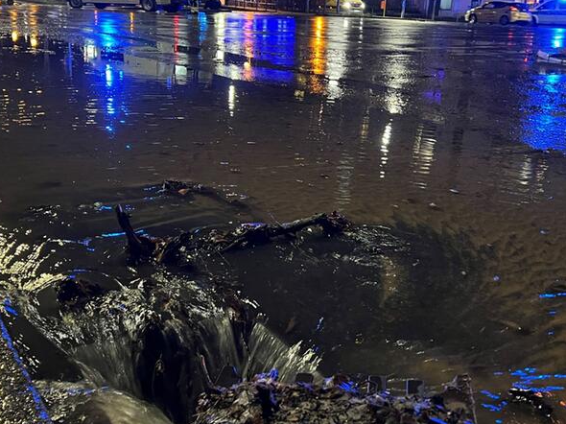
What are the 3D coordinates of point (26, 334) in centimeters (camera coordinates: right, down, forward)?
(-114, 54, 289)

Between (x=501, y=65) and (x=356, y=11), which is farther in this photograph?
(x=356, y=11)

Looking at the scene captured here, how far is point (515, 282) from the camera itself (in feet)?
12.2

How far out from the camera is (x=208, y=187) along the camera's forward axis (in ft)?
17.1

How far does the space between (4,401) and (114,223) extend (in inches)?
84.2

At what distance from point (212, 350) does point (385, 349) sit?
2.61 ft

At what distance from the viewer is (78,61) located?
525 inches

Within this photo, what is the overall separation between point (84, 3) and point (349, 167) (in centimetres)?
3998

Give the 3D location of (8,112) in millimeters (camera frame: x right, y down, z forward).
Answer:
(-3271, -1179, 7856)

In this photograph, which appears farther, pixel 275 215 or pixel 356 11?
pixel 356 11

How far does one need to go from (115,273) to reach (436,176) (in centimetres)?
317

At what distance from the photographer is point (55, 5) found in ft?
151

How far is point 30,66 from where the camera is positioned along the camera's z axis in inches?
483

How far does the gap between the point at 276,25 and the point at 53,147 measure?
82.3 ft

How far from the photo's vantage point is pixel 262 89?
1053 centimetres

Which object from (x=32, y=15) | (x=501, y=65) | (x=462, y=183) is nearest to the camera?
(x=462, y=183)

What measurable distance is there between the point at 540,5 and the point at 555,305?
5383cm

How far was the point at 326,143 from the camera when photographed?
687 cm

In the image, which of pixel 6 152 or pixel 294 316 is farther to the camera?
pixel 6 152

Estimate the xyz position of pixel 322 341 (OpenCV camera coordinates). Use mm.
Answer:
(185, 609, 3088)

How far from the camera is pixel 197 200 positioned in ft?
15.9

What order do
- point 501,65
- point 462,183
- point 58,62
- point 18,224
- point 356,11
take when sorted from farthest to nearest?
1. point 356,11
2. point 501,65
3. point 58,62
4. point 462,183
5. point 18,224

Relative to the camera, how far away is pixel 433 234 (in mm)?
4406
